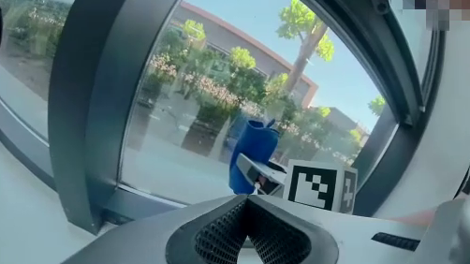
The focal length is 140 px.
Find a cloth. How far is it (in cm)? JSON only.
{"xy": [250, 154], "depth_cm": 25.7}
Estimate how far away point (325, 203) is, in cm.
12.3
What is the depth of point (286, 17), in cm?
26.7
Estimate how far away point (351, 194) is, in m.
0.135
